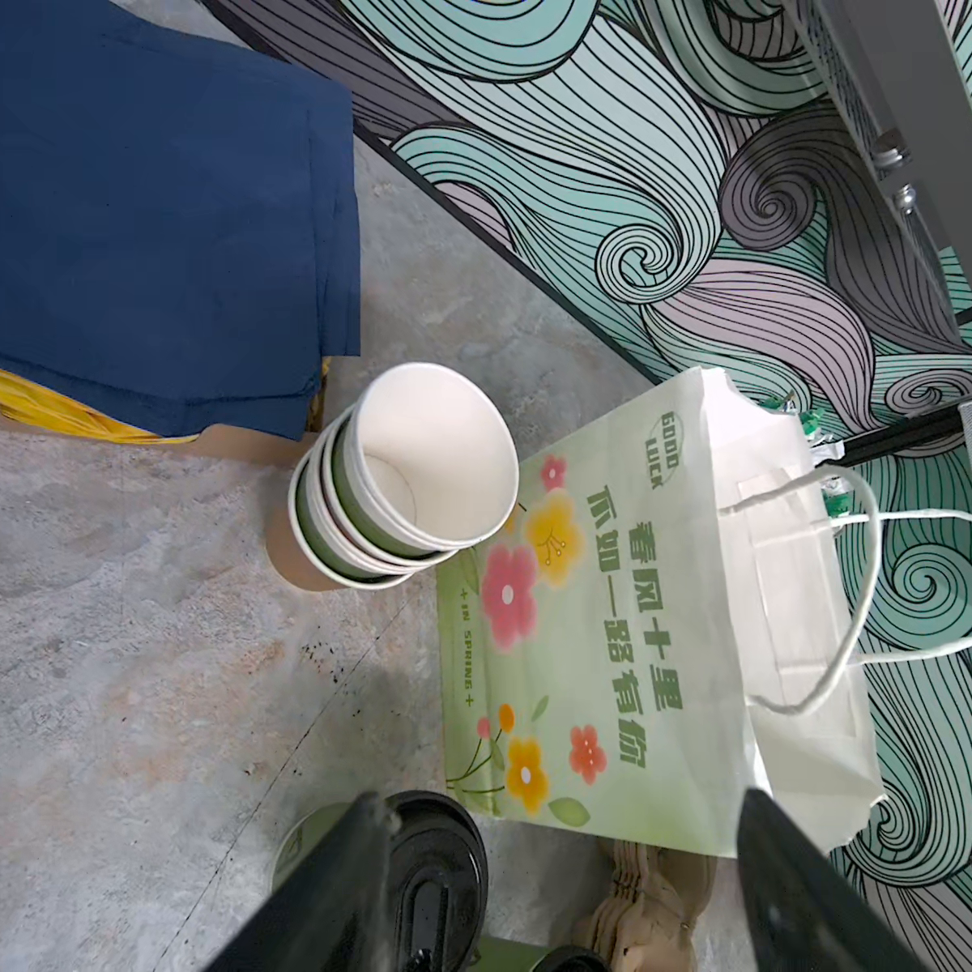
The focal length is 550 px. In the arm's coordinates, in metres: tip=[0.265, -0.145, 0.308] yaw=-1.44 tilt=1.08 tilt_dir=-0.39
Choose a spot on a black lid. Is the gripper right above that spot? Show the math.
Black lid: at (437, 896)
Spot straight below the gripper: (180, 777)
Gap right in the picture ≈ 0.091 m
Gap up in the picture ≈ -0.047 m
Picture right, in the arm's axes = (cos(yaw), sin(yaw)) = (cos(-1.44), sin(-1.44)) = (0.130, -0.991)
Picture up, in the arm's axes = (-sin(yaw), cos(yaw)) = (0.991, 0.130)
Move = gap right · picture right + gap up · picture up = 0.091 · (0.130, -0.991) + (-0.047) · (0.991, 0.130) = (-0.035, -0.096) m
Goal = tip + move = (0.265, -0.145) + (-0.035, -0.096) = (0.230, -0.241) m
Distance to move = √((-0.035)² + (-0.096)²) = 0.102 m
Lined up (within 0.02 m)? 0.102 ≥ 0.02, so no
